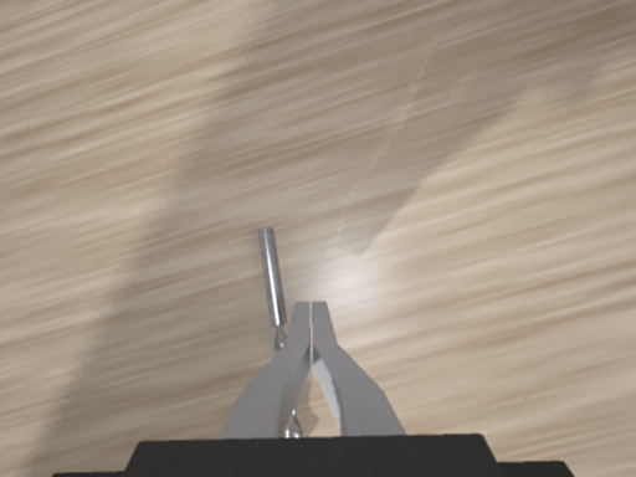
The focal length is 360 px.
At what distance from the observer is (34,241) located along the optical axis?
150 millimetres

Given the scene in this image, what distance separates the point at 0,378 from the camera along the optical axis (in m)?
0.145

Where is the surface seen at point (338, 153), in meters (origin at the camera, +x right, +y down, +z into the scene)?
(0.008, -0.033, 0.139)

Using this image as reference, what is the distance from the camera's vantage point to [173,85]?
0.494ft

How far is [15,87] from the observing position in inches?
6.28

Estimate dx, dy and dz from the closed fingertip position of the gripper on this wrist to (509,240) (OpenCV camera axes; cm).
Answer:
(7.1, -2.4, 0.9)

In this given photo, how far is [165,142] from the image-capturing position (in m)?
0.148

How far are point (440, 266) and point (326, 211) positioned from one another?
47 millimetres

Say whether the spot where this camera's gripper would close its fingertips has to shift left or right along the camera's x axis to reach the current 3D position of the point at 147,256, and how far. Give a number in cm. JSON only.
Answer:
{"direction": "left", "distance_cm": 6.6}

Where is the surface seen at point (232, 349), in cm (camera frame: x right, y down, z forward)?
(-3.2, 4.2, 13.5)

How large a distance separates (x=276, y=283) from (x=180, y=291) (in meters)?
0.040

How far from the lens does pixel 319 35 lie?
0.477 feet

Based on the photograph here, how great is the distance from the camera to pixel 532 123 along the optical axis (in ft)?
0.432

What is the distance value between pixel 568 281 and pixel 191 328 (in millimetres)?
138

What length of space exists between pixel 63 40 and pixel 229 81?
0.081 m

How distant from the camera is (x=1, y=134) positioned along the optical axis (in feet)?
0.517

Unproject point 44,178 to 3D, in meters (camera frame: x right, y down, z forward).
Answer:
(-0.117, -0.026, 0.153)

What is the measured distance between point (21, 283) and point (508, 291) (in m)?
0.192

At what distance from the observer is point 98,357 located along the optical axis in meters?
0.141

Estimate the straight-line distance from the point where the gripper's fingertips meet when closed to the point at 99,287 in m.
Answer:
0.090
